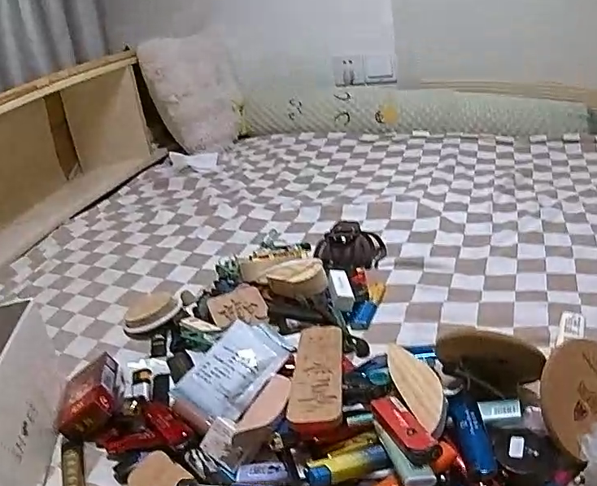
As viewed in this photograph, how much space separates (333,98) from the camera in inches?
50.06

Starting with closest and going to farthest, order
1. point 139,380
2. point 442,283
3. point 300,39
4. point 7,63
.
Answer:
point 139,380
point 442,283
point 7,63
point 300,39

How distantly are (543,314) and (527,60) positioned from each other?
920 mm

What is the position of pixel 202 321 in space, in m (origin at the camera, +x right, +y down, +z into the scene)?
(-0.107, 0.085, 0.548)

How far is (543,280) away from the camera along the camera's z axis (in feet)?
1.810

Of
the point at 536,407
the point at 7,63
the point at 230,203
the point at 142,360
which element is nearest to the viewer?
the point at 536,407

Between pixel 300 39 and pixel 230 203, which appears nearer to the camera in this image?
pixel 230 203

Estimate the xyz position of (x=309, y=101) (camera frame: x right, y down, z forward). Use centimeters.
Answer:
(2.3, -37.3, 128.6)

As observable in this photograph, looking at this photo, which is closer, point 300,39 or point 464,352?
point 464,352

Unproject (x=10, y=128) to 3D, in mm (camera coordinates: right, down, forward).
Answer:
(-702, -321, 1083)

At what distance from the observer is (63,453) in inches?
15.93

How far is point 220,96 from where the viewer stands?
4.037 ft

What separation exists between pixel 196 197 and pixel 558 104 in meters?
0.858

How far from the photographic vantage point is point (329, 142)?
3.881ft

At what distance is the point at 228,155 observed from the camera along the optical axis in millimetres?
1185

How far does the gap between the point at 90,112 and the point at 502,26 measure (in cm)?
105.3

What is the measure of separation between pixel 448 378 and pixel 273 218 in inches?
18.63

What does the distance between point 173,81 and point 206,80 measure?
87mm

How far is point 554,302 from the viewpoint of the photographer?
50.9 centimetres

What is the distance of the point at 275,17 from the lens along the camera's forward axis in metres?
1.322

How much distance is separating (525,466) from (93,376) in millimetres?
402

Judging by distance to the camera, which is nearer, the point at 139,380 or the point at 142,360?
the point at 139,380

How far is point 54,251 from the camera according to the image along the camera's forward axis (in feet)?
2.769
